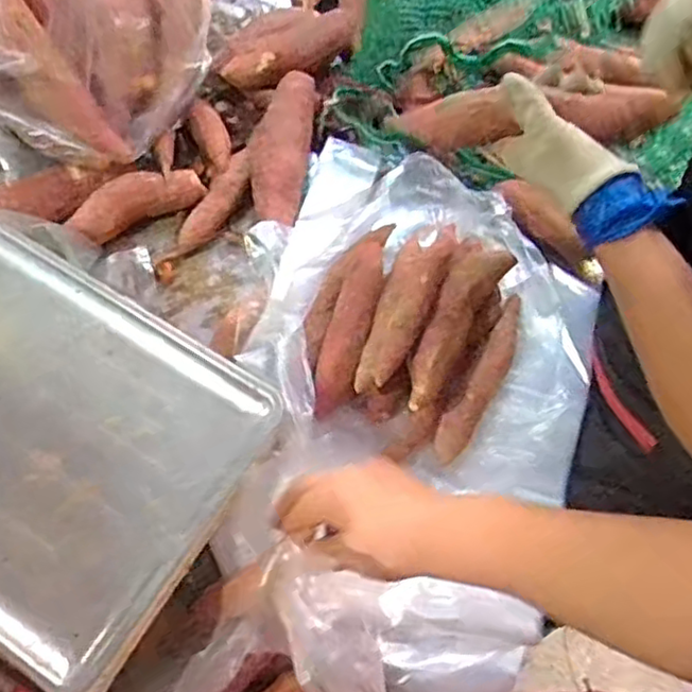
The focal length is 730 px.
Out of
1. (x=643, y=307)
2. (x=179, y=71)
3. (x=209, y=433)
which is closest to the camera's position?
(x=643, y=307)

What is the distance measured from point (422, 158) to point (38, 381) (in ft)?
1.332

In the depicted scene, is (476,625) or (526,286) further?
(526,286)

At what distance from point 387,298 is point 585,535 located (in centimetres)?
29.2

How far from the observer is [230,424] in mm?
537

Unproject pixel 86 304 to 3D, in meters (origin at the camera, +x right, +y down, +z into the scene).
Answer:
(-0.206, -0.033, 0.583)

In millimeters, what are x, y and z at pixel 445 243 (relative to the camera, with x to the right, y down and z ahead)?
(94, -97, 695)

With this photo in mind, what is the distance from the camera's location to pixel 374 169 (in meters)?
0.788

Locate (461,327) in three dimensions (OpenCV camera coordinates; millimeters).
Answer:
(102, -16, 649)

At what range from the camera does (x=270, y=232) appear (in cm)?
62.6

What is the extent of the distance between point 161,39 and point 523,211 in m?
0.405

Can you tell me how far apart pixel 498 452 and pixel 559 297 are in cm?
16.1

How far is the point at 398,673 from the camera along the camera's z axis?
22.80 inches

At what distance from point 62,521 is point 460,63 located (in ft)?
1.843

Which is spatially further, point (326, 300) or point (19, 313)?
point (326, 300)

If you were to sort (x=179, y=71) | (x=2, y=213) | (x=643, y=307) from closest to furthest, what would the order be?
(x=643, y=307)
(x=2, y=213)
(x=179, y=71)

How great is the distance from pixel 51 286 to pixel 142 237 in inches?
6.71

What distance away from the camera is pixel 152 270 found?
2.321ft

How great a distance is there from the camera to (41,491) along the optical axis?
1.707 feet

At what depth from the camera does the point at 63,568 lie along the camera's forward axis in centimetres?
49.8

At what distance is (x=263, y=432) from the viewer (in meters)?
0.531

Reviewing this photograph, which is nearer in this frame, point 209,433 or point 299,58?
point 209,433

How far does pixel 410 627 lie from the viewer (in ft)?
1.935
